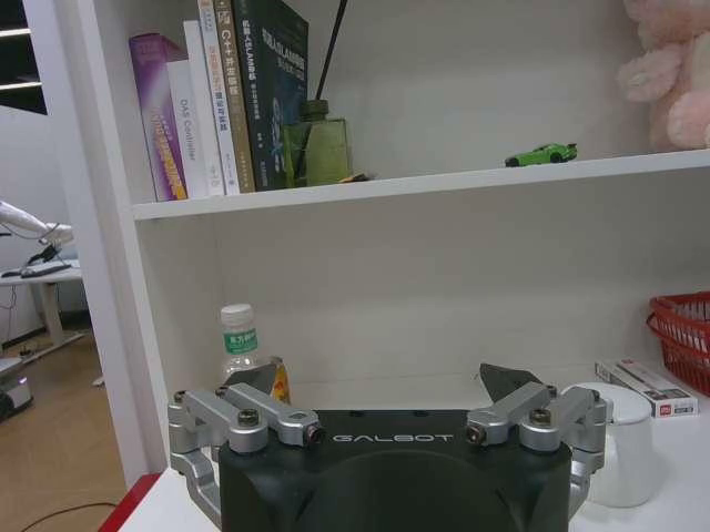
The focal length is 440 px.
> Find the depth of the spot at pixel x=160, y=483.
Around 54.9 centimeters
> depth of the tiny green toy car at pixel x=543, y=155
Around 51.8 centimeters
> The spot at pixel x=84, y=210 further away than the spot at pixel x=338, y=188? Return a boolean.
True
> The spot at pixel x=34, y=412 is how far from the camera?
Around 257.1 centimeters
> How much more remote from the camera is the spot at pixel x=68, y=276 than the spot at pixel x=229, y=71?
Around 231.4 centimeters
